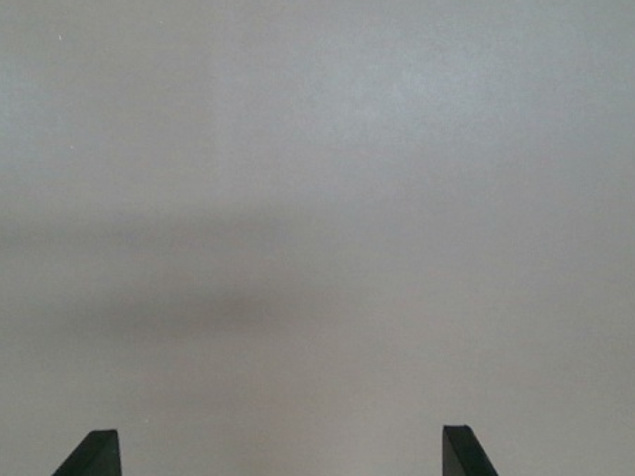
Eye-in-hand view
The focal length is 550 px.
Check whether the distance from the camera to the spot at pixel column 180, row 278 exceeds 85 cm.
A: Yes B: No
B

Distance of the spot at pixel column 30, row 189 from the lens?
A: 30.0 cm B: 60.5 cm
B

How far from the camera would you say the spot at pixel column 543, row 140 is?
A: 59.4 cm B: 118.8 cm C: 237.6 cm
A

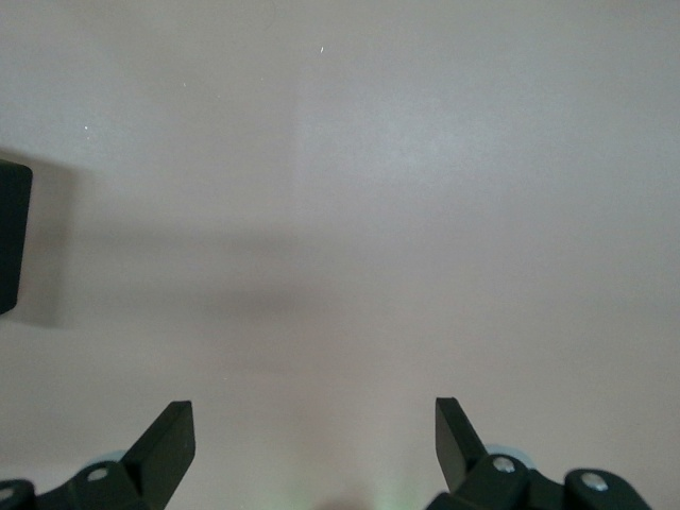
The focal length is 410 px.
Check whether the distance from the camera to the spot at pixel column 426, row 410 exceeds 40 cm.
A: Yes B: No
A

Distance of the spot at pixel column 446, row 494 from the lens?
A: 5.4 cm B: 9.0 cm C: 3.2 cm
B

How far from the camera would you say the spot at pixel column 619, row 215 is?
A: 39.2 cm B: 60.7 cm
B

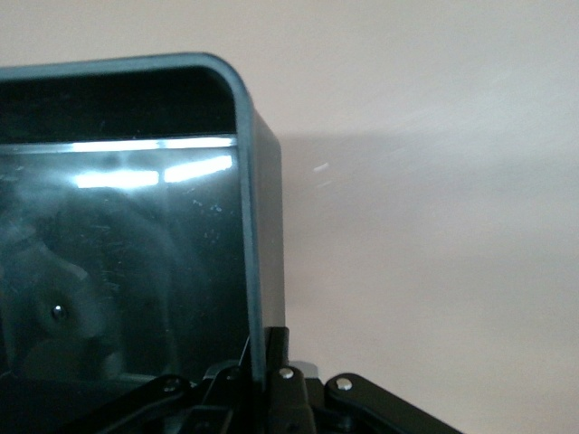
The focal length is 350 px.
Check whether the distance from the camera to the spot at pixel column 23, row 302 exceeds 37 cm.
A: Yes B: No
B

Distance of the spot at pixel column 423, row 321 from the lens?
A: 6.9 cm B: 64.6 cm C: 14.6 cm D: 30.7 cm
D

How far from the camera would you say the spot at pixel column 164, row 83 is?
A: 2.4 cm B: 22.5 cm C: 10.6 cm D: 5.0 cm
C

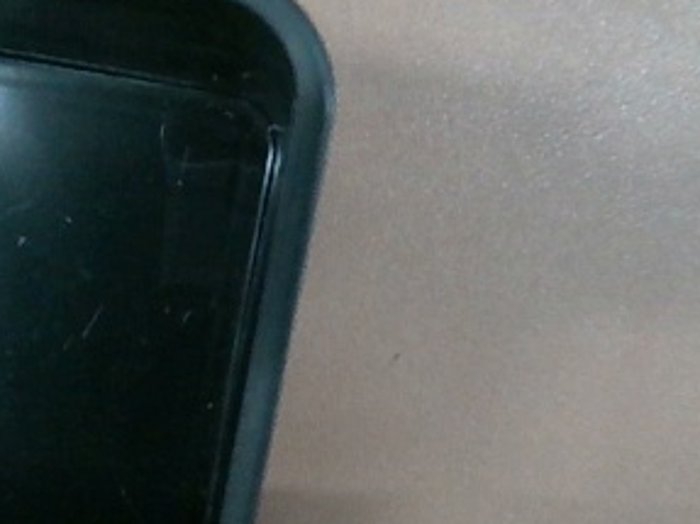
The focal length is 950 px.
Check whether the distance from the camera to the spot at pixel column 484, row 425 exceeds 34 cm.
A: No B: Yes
A

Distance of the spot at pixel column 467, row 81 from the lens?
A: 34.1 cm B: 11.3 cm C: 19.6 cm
C

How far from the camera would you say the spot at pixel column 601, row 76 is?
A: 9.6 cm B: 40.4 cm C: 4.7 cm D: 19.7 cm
D

